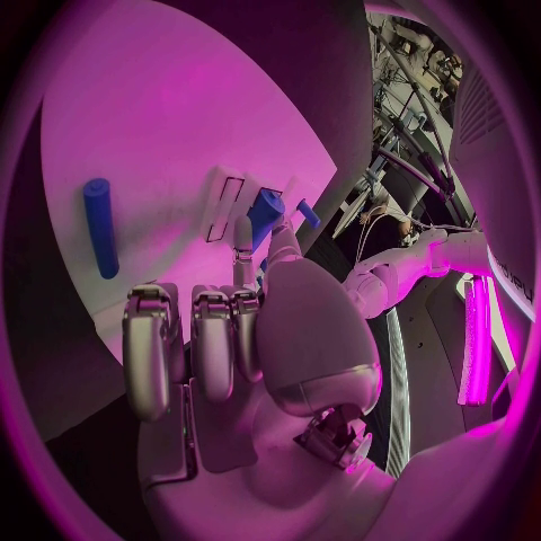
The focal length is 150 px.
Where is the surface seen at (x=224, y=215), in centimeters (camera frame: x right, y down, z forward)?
(-3.6, -3.7, 12.5)

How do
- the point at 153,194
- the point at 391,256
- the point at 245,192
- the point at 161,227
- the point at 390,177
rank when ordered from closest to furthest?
the point at 153,194 < the point at 161,227 < the point at 245,192 < the point at 391,256 < the point at 390,177

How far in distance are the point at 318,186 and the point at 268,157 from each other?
0.171 m

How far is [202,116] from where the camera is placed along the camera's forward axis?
0.067 m

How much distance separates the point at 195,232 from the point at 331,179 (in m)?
0.305

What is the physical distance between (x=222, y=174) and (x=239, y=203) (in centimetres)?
2.9

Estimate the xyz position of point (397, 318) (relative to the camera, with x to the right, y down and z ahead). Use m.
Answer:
(2.529, 0.753, 2.227)

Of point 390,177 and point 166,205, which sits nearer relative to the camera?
point 166,205

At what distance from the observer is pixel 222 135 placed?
3.36 inches

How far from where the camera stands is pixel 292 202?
218 mm

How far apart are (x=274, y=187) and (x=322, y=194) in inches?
9.26

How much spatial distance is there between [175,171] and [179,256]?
0.230ft

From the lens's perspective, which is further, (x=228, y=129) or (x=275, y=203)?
(x=275, y=203)

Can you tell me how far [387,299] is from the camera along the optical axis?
10.90 inches

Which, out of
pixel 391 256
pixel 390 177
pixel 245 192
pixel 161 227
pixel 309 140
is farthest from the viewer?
pixel 390 177

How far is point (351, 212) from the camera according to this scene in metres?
1.443

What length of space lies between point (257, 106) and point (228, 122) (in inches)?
0.99

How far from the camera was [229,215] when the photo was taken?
0.425ft

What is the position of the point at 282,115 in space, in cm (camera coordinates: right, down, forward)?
(1.4, -10.6, 10.4)

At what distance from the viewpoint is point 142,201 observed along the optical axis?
7.3cm

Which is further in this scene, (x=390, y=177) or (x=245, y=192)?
(x=390, y=177)

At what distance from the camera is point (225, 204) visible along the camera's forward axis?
11.7cm

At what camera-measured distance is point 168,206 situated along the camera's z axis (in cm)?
9.1
